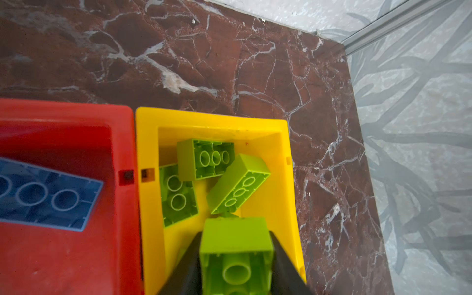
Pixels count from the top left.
Which image direction, left or right, takes a centred tool toward the blue lego at (48, 198)?
(A) left
(B) right
(A) left
If a laser pointer held at the small lime green brick at (248, 172) put its dot on the small lime green lego at (177, 193), in which direction across the image was it shining, left or right?
(A) right
(B) left
(B) left
Suppose someone exchanges the positions of the small lime green lego at (177, 193) and the small lime green brick at (248, 172); where would the small lime green lego at (177, 193) sit relative to the small lime green brick at (248, 172) in the photo, left or right?
(A) left
(B) right
(B) right
Viewing the camera frame through a mirror by mistake, on which side of the gripper would the blue lego at (48, 198) seem to be, left or right?
(A) right
(B) left
(A) right
